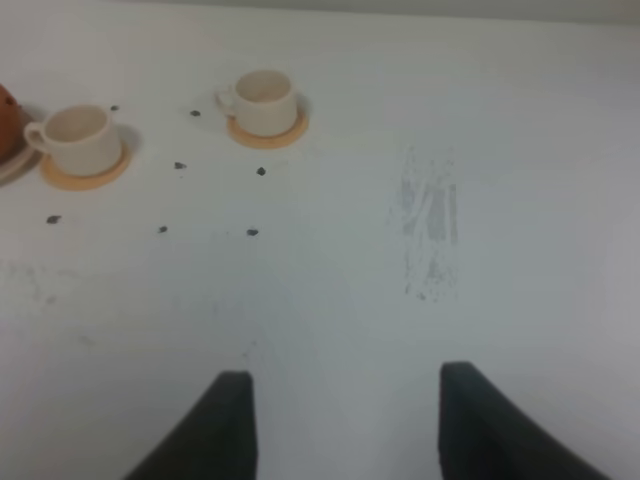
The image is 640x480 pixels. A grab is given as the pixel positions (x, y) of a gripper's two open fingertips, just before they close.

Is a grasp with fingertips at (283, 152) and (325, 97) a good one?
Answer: No

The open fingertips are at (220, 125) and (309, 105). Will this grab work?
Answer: Yes

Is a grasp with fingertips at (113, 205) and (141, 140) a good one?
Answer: No

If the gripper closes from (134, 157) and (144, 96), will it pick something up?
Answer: No

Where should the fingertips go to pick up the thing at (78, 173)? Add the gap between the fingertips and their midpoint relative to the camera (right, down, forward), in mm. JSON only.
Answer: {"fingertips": [[23, 158], [128, 152]], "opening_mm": 86, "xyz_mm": [-202, -74, 507]}

